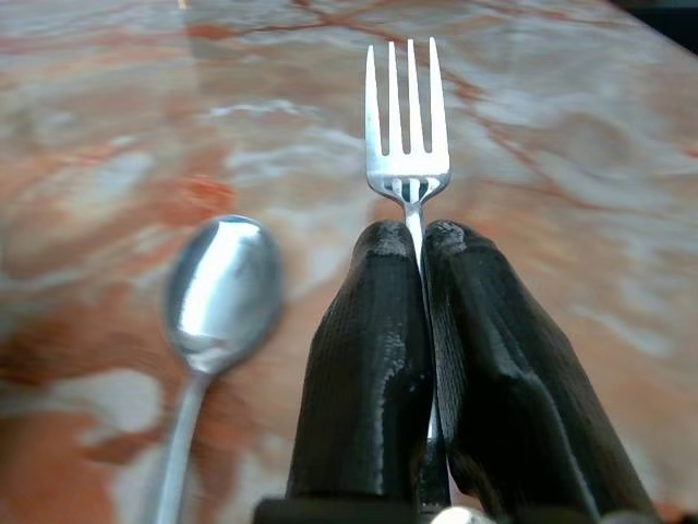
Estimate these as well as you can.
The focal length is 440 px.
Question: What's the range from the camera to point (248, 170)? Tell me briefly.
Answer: Point (248, 170) has a depth from the camera of 22.6 cm.

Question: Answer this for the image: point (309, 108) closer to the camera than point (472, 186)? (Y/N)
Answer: N

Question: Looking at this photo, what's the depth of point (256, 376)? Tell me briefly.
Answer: Point (256, 376) has a depth from the camera of 13.5 cm.

